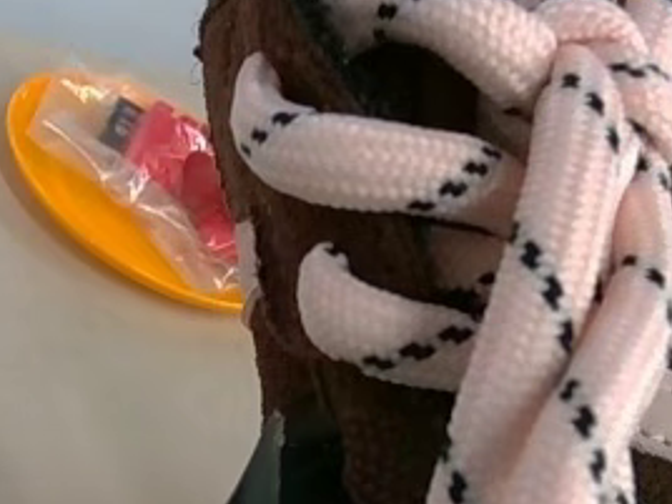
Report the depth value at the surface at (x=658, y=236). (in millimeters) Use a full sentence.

In camera coordinates, the surface at (x=658, y=236) has a depth of 62mm.

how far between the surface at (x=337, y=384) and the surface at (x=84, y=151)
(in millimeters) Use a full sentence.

The surface at (x=84, y=151) lies at a distance from the surface at (x=337, y=384) of about 453mm.

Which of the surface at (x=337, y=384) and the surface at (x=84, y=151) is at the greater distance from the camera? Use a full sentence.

From the camera's viewpoint, the farther of the surface at (x=337, y=384) and the surface at (x=84, y=151) is the surface at (x=84, y=151).

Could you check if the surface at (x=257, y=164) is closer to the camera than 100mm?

yes

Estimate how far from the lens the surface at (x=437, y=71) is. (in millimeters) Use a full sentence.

The surface at (x=437, y=71) sits 72mm from the camera.

